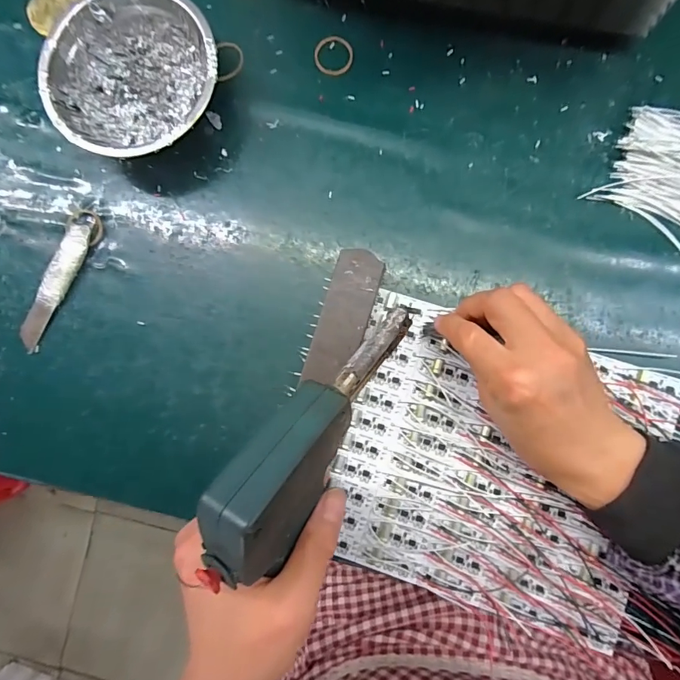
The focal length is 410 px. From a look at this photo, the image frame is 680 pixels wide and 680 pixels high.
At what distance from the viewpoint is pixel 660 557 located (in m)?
0.221

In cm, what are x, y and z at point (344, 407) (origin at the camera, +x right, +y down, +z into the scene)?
(0.2, 3.2, 19.6)

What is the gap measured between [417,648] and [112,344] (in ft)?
1.144

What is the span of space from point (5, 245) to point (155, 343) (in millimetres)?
144

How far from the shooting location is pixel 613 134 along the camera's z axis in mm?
307

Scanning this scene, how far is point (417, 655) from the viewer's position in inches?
13.08

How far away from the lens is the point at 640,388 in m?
0.291

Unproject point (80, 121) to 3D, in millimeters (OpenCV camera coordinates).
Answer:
(-193, -162, 302)

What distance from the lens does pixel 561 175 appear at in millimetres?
310

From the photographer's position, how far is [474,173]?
0.312m

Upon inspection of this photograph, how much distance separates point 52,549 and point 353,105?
1.327 meters

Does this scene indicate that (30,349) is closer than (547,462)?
No

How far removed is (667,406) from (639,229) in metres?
0.130

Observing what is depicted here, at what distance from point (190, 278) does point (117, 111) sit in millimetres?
142

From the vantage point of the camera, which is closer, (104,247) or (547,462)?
(547,462)

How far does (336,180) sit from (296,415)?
0.204 m

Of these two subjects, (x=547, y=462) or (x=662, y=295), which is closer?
(x=547, y=462)

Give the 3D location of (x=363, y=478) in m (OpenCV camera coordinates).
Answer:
(0.017, 0.103, 0.301)

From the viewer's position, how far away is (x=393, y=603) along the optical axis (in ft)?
1.231

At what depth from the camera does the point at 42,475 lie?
12.65 inches

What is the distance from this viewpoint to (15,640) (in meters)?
1.074
